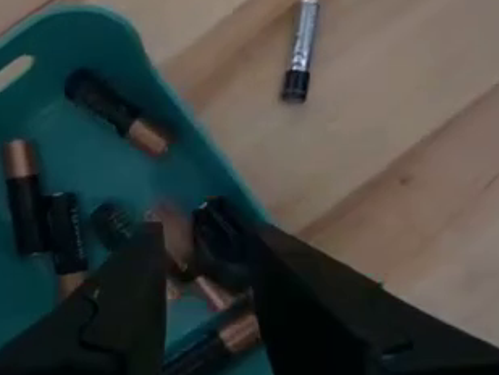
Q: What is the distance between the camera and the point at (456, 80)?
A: 236 millimetres
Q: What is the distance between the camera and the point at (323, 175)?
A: 232 millimetres
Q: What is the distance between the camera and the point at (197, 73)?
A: 225 millimetres
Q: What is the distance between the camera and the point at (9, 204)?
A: 206 millimetres
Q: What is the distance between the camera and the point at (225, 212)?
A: 211 millimetres
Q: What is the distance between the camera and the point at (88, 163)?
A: 219 millimetres
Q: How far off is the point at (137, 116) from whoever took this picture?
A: 209 millimetres
